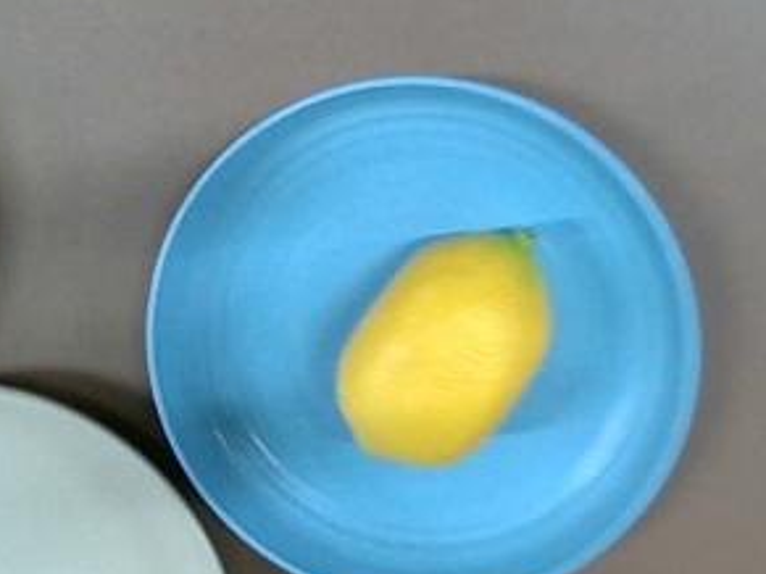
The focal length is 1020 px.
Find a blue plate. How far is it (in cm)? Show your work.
Location: (296, 227)
Endpoints: (148, 342), (698, 342)
Apparent size = 698 − 148 = 550 px
Physical size ≈ 18.8 cm
Depth = focal length × physical size ÷ apparent size = 1020 × 18.8 ÷ 550 = 34.9 cm
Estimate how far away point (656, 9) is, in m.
0.350
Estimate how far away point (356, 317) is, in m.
0.370
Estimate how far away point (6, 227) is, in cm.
37.3
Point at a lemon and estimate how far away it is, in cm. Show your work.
Location: (448, 346)
Endpoints: (368, 452), (533, 237)
Apparent size = √((533 − 368)² + (452 − 237)²) = 271 px
Physical size ≈ 8.6 cm
Depth = focal length × physical size ÷ apparent size = 1020 × 8.6 ÷ 271 = 32.4 cm
